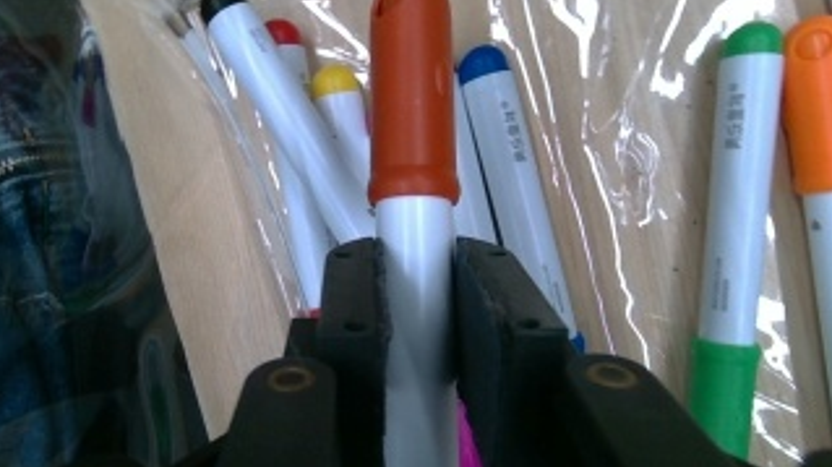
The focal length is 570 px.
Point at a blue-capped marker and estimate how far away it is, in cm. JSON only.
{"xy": [499, 129], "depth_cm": 16.3}
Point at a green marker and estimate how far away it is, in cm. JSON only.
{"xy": [726, 353], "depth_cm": 15.8}
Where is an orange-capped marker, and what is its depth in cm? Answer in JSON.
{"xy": [822, 95], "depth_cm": 15.0}
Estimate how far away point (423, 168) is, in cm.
10.5
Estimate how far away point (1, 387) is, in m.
0.216
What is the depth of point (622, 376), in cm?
7.0
